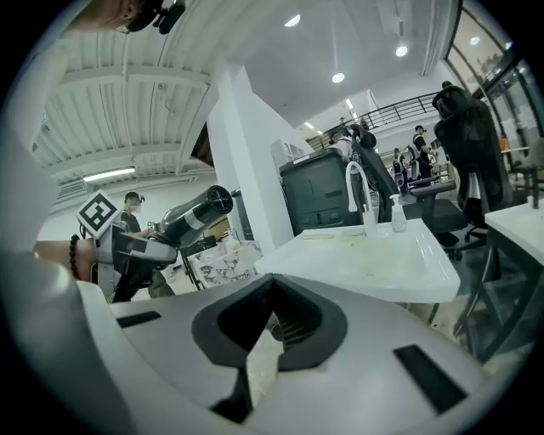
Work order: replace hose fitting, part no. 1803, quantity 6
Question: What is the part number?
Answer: The part number is 1803.

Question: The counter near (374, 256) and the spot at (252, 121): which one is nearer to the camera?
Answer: the counter near (374, 256)

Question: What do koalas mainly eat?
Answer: Koalas mainly eat eucalyptus leaves.

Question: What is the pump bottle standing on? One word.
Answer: Table

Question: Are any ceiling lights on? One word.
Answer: Yes

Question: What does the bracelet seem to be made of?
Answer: Dark beads

